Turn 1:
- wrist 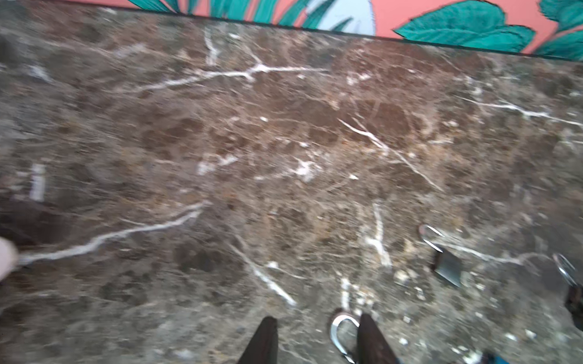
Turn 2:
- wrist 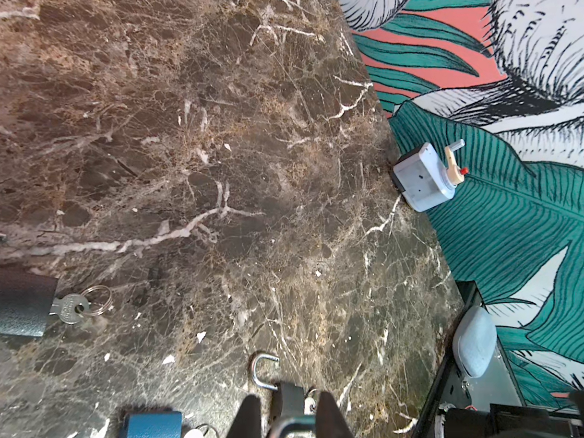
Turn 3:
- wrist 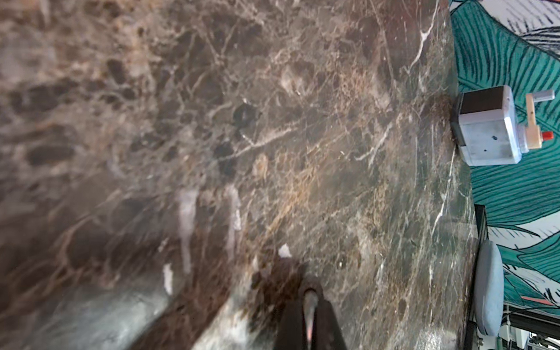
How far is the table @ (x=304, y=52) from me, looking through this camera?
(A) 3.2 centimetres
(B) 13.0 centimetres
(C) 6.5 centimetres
B
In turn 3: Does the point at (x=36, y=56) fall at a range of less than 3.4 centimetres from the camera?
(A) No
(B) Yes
A
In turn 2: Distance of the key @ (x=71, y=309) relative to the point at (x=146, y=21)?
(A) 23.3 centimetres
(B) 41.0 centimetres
A
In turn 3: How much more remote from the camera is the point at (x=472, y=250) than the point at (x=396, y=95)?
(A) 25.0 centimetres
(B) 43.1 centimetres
A
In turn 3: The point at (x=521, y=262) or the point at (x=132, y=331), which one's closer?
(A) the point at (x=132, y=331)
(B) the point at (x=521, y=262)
A
